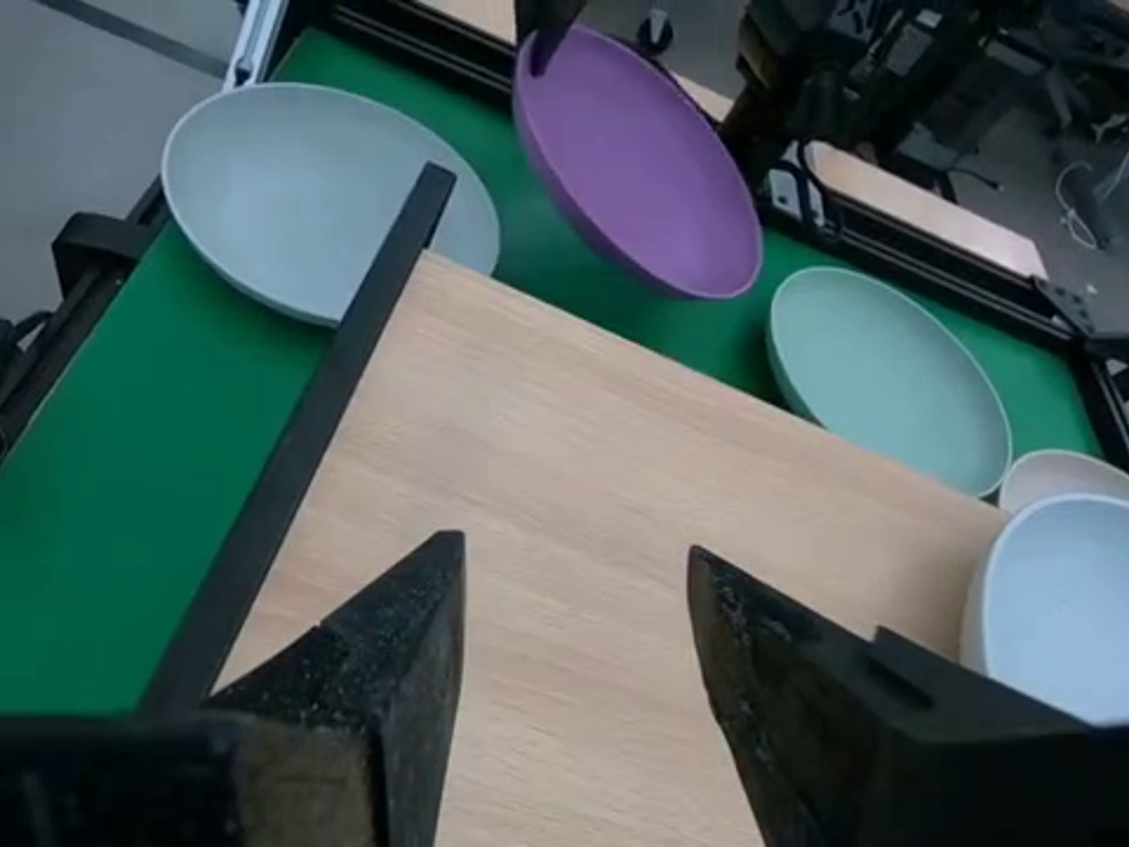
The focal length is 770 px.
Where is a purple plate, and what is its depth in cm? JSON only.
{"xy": [638, 172], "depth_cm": 48.7}
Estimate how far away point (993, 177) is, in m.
2.921
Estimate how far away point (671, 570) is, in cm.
23.1
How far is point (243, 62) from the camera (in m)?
0.502
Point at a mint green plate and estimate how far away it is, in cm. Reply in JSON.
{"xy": [883, 379], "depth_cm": 55.9}
